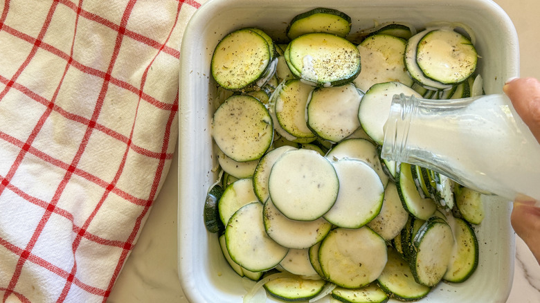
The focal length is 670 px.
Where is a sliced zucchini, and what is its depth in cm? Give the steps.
Location: (303, 185)
Endpoints: (287, 151), (319, 217)
Span in pixels = √((319 - 287)² + (217 - 151)²) = 73 px
Real span ≈ 4.8 cm
Distance = focal length · real span / span in pixels = 670 · 4.8 / 73 = 44.1 cm
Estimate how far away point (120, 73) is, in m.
0.498
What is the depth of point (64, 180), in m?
0.498
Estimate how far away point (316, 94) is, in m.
0.456
